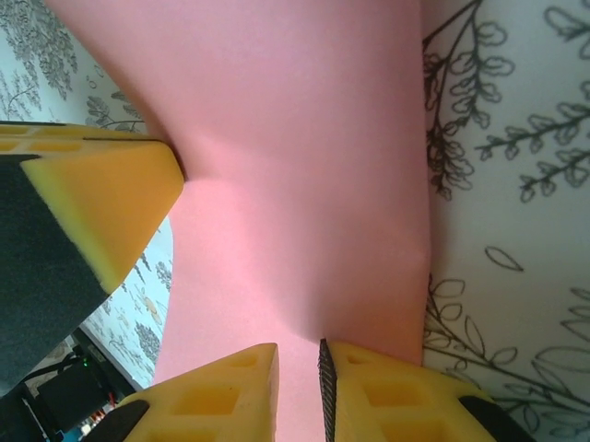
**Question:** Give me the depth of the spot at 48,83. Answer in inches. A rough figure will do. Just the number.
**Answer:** 6

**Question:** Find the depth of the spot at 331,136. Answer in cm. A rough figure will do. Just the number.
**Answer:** 7

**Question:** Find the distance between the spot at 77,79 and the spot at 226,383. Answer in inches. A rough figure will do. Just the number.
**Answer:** 5

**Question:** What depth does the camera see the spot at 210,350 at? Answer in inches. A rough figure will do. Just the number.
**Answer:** 6

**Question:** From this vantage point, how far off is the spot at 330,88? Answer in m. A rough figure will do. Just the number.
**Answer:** 0.06

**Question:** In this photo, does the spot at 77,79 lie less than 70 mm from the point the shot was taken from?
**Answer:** no

